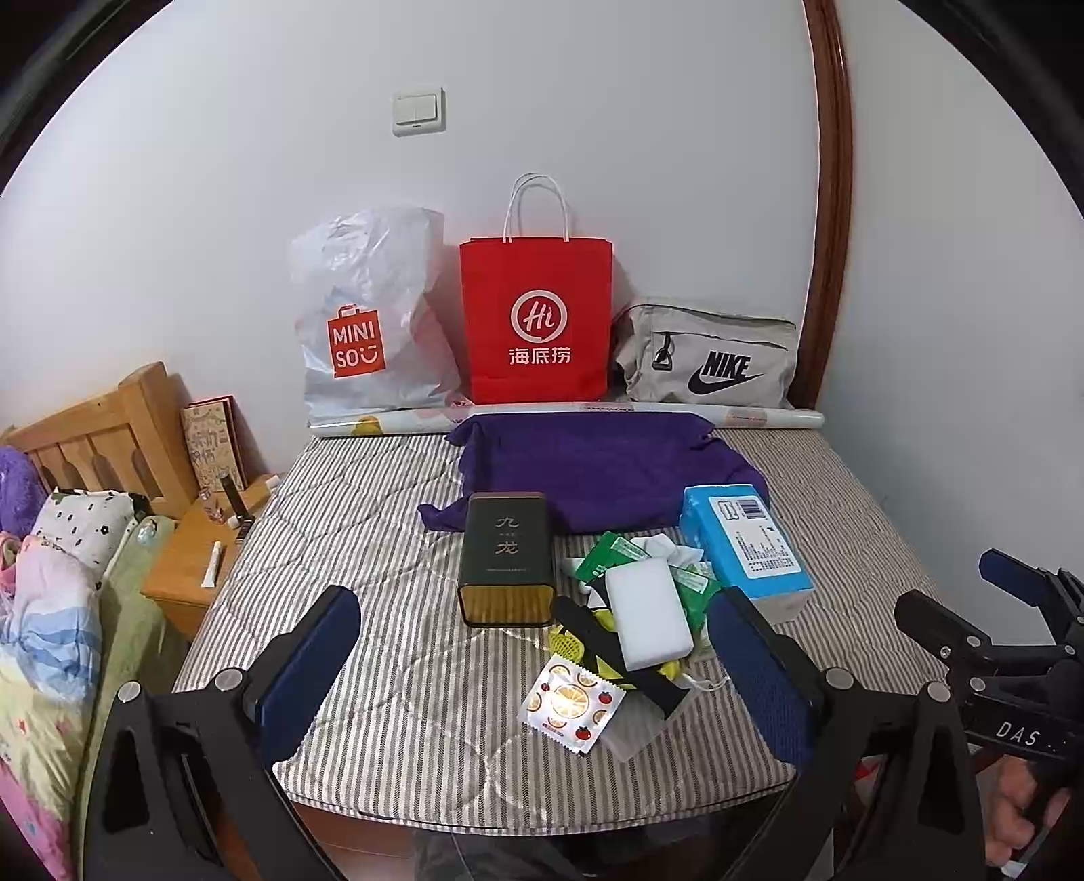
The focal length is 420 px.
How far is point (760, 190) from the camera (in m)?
0.58
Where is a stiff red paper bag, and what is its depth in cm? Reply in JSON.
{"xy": [539, 319], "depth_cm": 60.6}
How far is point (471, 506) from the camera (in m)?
0.40
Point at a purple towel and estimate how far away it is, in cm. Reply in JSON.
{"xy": [597, 472], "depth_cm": 54.1}
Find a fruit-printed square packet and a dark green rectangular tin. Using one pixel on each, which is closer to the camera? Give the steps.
Fruit-printed square packet: at (570, 705), depth ~ 27.5 cm
Dark green rectangular tin: at (505, 560), depth ~ 34.2 cm
Comparison: 27.5 < 34.2
Closer to the camera: fruit-printed square packet
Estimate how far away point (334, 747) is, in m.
0.25
